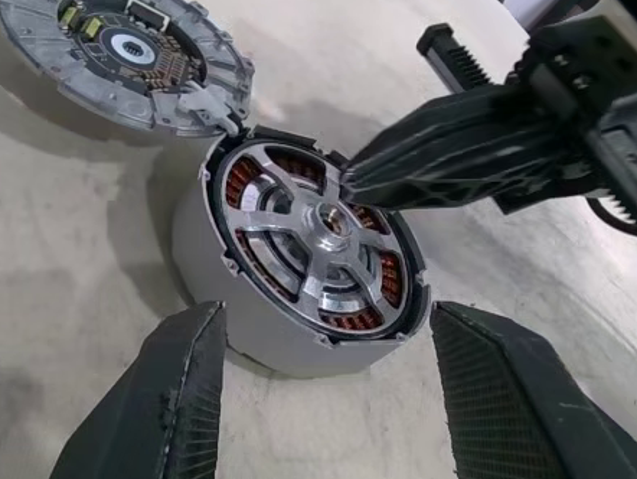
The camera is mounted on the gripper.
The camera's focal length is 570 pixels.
**Question:** So how far away from us is the lid at (113, 46) in this picture?
**Answer:** 0.177 m

**Question:** distance camera the spoked rotor at (301, 276)
**Answer:** 0.173 m

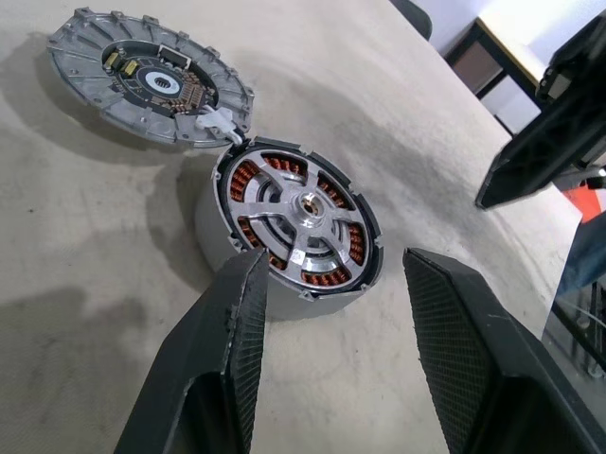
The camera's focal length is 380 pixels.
**Question:** So how far away from us is the table at (84, 274) in this picture?
**Answer:** 0.124 m

**Question:** distance camera the spot at pixel (217, 179)
**Answer:** 0.151 m

